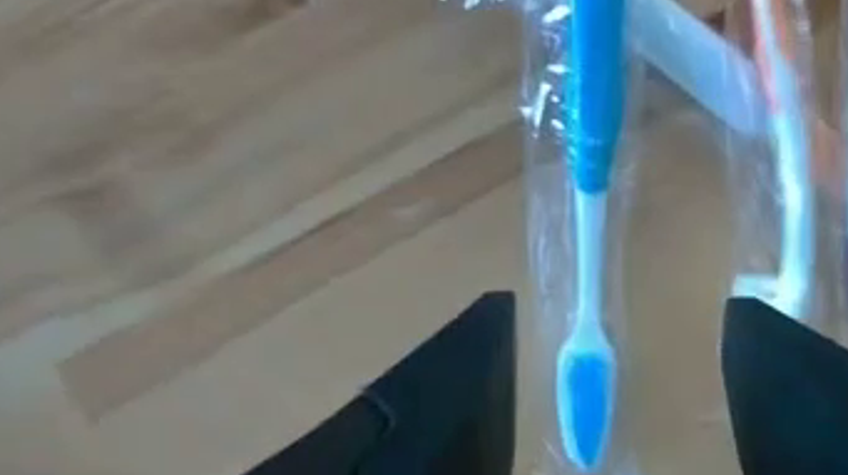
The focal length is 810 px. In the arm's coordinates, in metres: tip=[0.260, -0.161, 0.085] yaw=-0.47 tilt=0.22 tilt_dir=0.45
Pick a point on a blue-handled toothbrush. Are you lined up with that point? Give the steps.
Blue-handled toothbrush: pixel (593, 115)
Going straight down, the gripper lands at: (542, 223)
Gap right in the picture ~ 0.010 m
Gap up in the picture ~ 0.025 m
Picture right, in the arm's axes = (cos(yaw), sin(yaw)) = (cos(-0.47), sin(-0.47)) = (0.892, -0.453)
Picture up, in the arm's axes = (-sin(yaw), cos(yaw)) = (0.453, 0.892)
Move = gap right * picture right + gap up * picture up = 0.010 * (0.892, -0.453) + 0.025 * (0.453, 0.892) = (0.020, 0.018) m
Goal = tip + move = (0.260, -0.161) + (0.020, 0.018) = (0.280, -0.143) m
Distance to move = sqrt(0.020**2 + 0.018**2) = 0.027 m
Lined up (within 0.02 m)? 0.027 >= 0.02, so no
